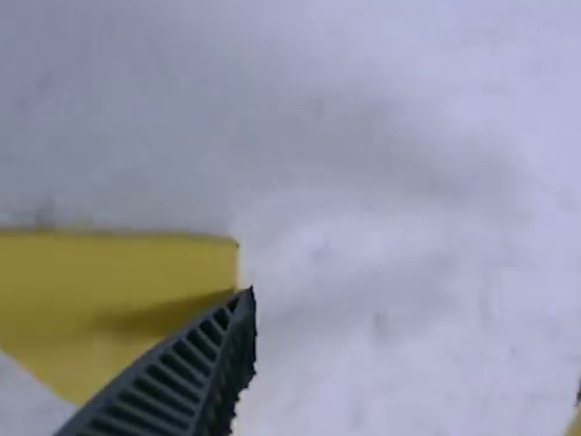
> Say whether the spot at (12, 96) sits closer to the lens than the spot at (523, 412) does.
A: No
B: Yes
B
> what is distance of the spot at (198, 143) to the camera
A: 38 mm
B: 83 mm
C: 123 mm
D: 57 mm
C
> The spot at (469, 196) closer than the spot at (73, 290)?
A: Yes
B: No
B
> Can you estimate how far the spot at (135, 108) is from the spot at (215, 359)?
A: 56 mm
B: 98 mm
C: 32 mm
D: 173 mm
A
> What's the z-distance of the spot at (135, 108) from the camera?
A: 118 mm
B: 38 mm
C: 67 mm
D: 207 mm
A
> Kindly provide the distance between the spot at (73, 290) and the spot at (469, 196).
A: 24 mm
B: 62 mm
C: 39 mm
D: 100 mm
D
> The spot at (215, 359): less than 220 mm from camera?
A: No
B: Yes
B
